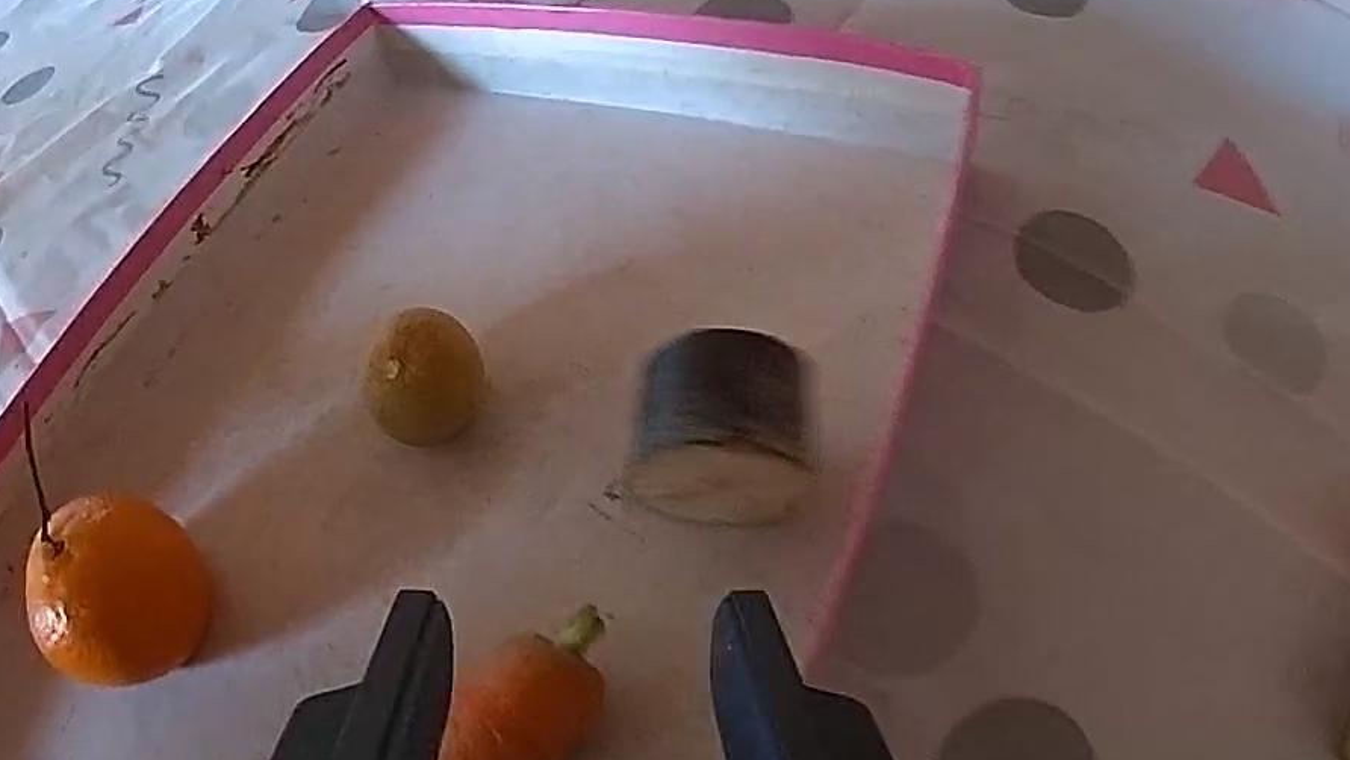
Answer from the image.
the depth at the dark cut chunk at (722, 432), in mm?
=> around 156 mm
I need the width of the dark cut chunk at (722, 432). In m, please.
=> around 0.032 m
